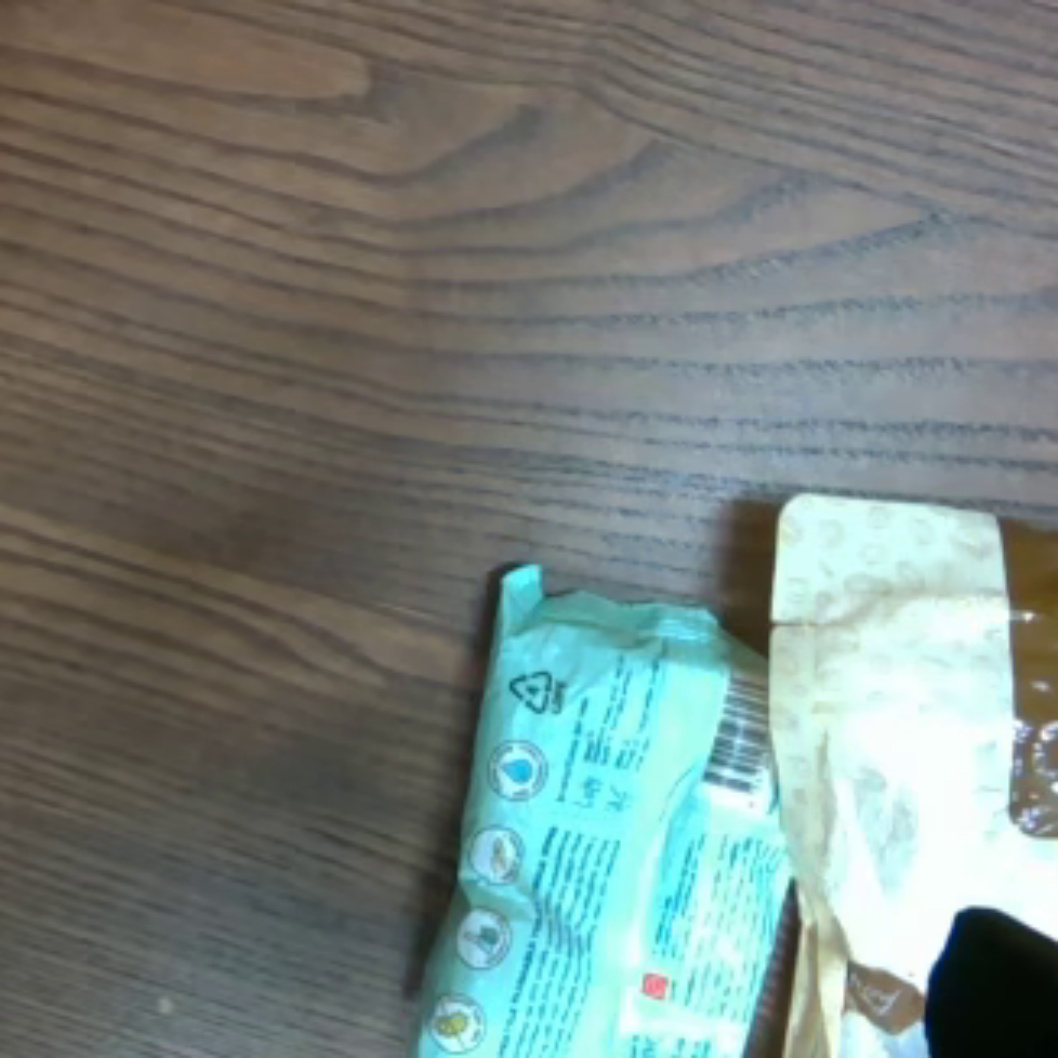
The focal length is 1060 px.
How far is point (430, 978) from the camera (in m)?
0.230
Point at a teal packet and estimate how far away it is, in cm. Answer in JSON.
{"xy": [605, 946], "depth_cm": 22.6}
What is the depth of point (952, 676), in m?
0.199
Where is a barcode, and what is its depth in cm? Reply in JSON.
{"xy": [735, 767], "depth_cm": 22.7}
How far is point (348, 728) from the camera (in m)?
0.254
